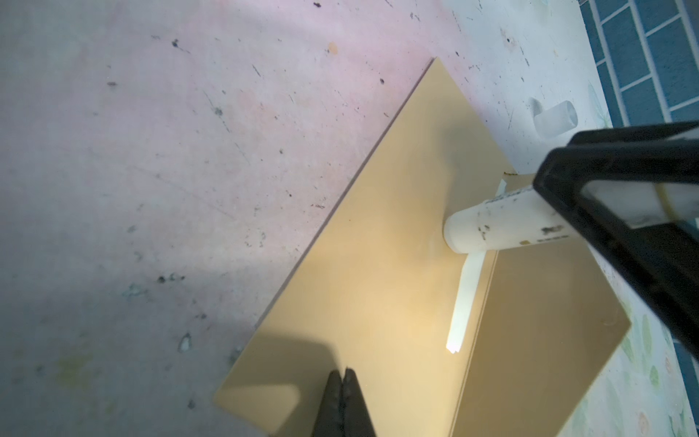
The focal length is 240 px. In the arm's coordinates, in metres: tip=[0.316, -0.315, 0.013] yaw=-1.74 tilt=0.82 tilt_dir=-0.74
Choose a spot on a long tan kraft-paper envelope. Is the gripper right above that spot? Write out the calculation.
Long tan kraft-paper envelope: at (378, 265)
Spot straight below the gripper: (330, 376)
Error right in the picture ≈ 0.025 m
Error up in the picture ≈ 0.043 m
Picture right, in the arm's axes = (cos(yaw), sin(yaw)) = (cos(-1.74), sin(-1.74)) = (-0.168, -0.986)
Picture up, in the arm's axes = (-sin(yaw), cos(yaw)) = (0.986, -0.168)
Move = error right × picture right + error up × picture up = 0.025 × (-0.168, -0.986) + 0.043 × (0.986, -0.168) = (0.038, -0.032) m
Goal = tip + move = (0.316, -0.315) + (0.038, -0.032) = (0.354, -0.347) m
Distance to move = √(0.038² + (-0.032)²) = 0.050 m
Lined up (within 0.02 m)? 0.050 ≥ 0.02, so no
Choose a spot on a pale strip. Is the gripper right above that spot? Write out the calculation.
Pale strip: at (463, 302)
Spot straight below the gripper: (330, 376)
Error right in the picture ≈ 0.086 m
Error up in the picture ≈ 0.025 m
Picture right, in the arm's axes = (cos(yaw), sin(yaw)) = (cos(-1.74), sin(-1.74)) = (-0.168, -0.986)
Picture up, in the arm's axes = (-sin(yaw), cos(yaw)) = (0.986, -0.168)
Move = error right × picture right + error up × picture up = 0.086 × (-0.168, -0.986) + 0.025 × (0.986, -0.168) = (0.010, -0.089) m
Goal = tip + move = (0.316, -0.315) + (0.010, -0.089) = (0.326, -0.404) m
Distance to move = √(0.010² + (-0.089)²) = 0.090 m
Lined up (within 0.02 m)? 0.090 ≥ 0.02, so no
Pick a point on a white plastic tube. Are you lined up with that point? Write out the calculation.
White plastic tube: at (492, 227)
Spot straight below the gripper: (330, 376)
Error right in the picture ≈ 0.075 m
Error up in the picture ≈ 0.059 m
Picture right, in the arm's axes = (cos(yaw), sin(yaw)) = (cos(-1.74), sin(-1.74)) = (-0.168, -0.986)
Picture up, in the arm's axes = (-sin(yaw), cos(yaw)) = (0.986, -0.168)
Move = error right × picture right + error up × picture up = 0.075 × (-0.168, -0.986) + 0.059 × (0.986, -0.168) = (0.046, -0.084) m
Goal = tip + move = (0.316, -0.315) + (0.046, -0.084) = (0.362, -0.399) m
Distance to move = √(0.046² + (-0.084)²) = 0.096 m
Lined up (within 0.02 m)? 0.096 ≥ 0.02, so no
